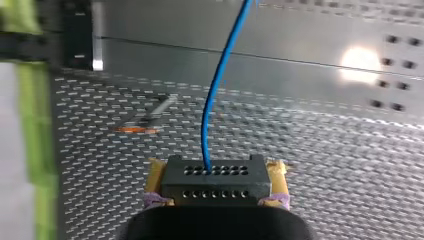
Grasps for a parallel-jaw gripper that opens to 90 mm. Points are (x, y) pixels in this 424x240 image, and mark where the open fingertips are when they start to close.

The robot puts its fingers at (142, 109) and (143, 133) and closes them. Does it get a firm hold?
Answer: Yes

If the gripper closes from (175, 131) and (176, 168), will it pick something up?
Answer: No

